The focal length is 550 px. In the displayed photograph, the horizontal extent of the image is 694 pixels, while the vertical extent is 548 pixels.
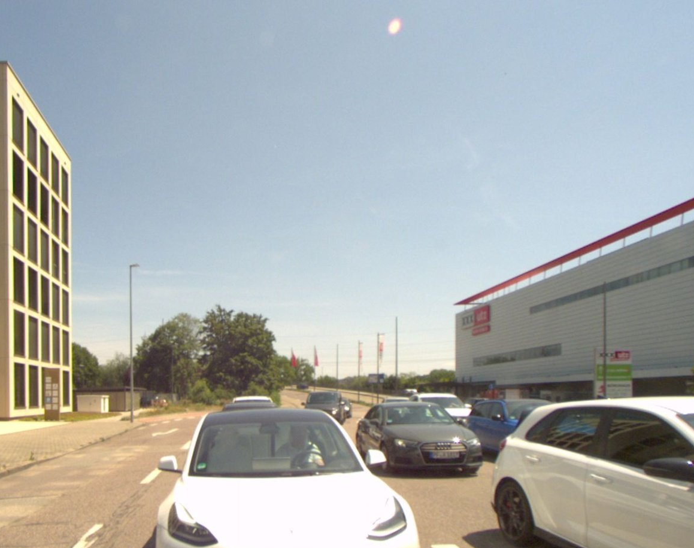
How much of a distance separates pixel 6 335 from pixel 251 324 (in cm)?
4661

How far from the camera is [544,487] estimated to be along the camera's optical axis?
16.4 ft

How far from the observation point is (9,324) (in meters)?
31.2

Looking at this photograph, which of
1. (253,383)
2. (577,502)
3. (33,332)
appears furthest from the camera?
(253,383)

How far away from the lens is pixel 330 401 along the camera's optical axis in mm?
28273

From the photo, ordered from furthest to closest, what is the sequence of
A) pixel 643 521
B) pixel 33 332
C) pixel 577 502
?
pixel 33 332
pixel 577 502
pixel 643 521

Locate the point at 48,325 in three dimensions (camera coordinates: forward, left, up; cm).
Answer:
(3873, 2314, -342)

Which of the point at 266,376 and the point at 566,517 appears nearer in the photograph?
the point at 566,517

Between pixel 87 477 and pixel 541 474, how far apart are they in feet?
32.1

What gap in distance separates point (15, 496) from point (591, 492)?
369 inches

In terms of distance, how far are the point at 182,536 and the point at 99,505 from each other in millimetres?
5721

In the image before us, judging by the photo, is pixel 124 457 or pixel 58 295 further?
pixel 58 295

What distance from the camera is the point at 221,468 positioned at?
5356 mm

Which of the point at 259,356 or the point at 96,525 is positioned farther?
the point at 259,356

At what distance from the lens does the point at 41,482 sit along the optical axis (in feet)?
33.1

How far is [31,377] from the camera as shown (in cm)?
3378

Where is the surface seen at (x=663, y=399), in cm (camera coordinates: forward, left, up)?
(8767, -4324, -1892)

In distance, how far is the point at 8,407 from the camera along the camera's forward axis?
30049mm

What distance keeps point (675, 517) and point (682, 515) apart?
0.04 meters

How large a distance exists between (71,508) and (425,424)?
7.74 meters

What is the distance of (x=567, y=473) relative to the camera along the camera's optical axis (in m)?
4.83

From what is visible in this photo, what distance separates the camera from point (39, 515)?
6.99 m

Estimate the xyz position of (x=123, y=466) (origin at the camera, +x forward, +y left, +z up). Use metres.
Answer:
(12.41, 5.66, -4.76)
